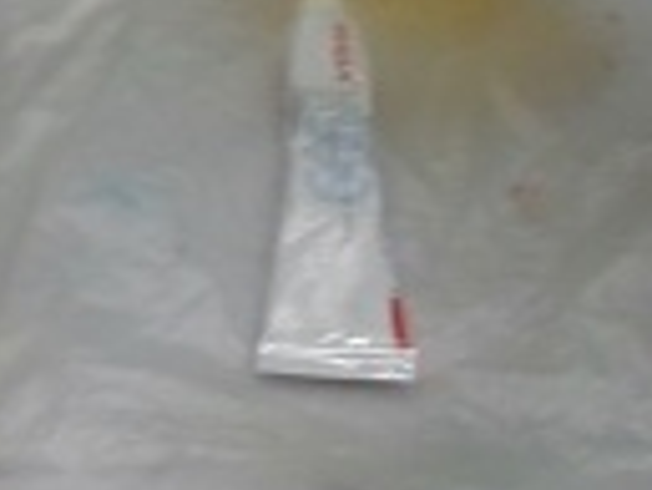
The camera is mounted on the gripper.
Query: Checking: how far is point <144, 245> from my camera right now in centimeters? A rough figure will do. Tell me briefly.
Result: Measured from the camera, point <144, 245> is 26 cm away.
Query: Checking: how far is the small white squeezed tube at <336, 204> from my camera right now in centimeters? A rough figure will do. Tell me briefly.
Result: Measured from the camera, the small white squeezed tube at <336, 204> is 27 cm away.
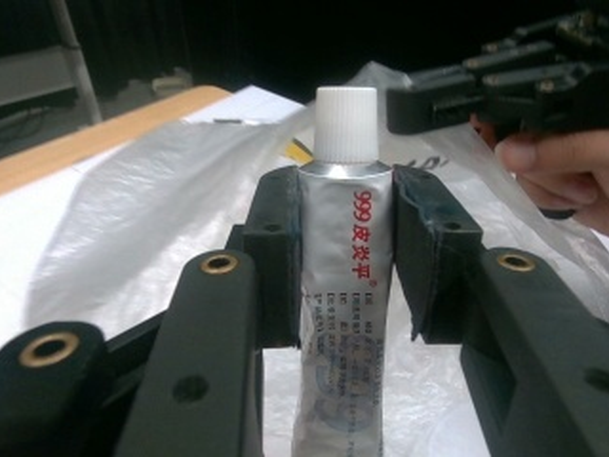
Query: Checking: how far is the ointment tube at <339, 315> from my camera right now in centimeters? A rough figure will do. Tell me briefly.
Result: Measured from the camera, the ointment tube at <339, 315> is 10 cm away.
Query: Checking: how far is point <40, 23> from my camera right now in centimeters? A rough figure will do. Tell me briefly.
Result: Measured from the camera, point <40, 23> is 147 cm away.
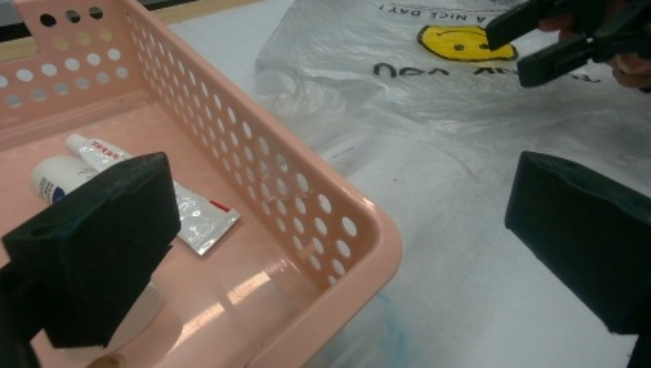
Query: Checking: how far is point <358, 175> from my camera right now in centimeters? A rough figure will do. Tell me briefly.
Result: Measured from the camera, point <358, 175> is 25 cm away.
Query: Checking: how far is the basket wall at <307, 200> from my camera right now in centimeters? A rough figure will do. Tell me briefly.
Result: Measured from the camera, the basket wall at <307, 200> is 15 cm away.
